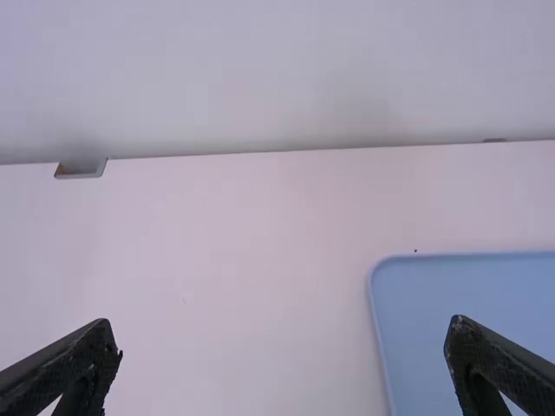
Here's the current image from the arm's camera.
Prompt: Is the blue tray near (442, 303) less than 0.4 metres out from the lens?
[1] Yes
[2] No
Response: [1]

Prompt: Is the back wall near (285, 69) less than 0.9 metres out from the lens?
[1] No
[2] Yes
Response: [2]

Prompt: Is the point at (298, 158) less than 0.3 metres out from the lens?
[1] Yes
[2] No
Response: [2]

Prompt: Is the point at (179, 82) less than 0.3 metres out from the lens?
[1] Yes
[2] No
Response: [2]

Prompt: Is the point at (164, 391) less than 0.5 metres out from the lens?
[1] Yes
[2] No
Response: [1]

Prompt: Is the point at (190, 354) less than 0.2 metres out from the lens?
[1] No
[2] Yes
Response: [1]

